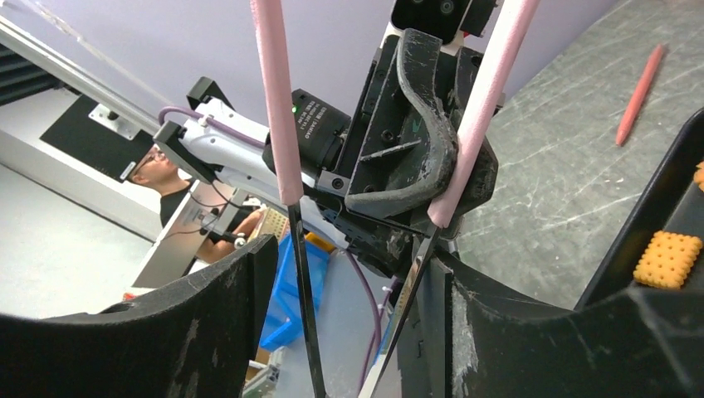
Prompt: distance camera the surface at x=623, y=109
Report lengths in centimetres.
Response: 42.0 centimetres

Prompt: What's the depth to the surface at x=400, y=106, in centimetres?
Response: 18.5 centimetres

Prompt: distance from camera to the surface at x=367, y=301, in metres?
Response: 0.648 metres

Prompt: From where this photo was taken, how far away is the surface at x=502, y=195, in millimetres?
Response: 511 millimetres

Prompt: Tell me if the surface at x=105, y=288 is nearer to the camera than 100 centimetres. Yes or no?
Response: no

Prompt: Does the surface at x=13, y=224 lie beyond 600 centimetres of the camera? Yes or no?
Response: no

